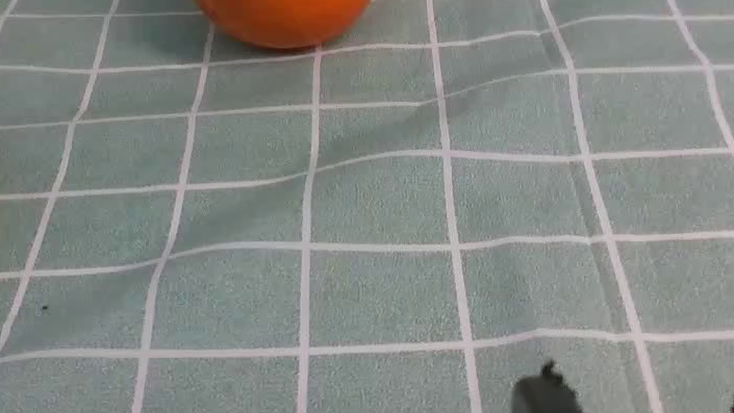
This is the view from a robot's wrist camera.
> From the camera's point of view, is the spot at pixel x=6, y=122 more than 73 centimetres away? Answer yes or no.
No
> distance from camera to the spot at pixel x=543, y=393? In cm, please.
10.5 centimetres
> Depth reading at the spot at pixel x=175, y=395? In cm, please.
26.5 centimetres
> Which is farther from the spot the photo was taken from, the spot at pixel x=724, y=43 or the spot at pixel x=732, y=229?
The spot at pixel x=724, y=43
> For this image, determine the depth of the spot at pixel x=209, y=326. In cm, please.
28.3 centimetres
> What distance is the spot at pixel x=609, y=103 from the camera at? In cm, please.
34.5 centimetres
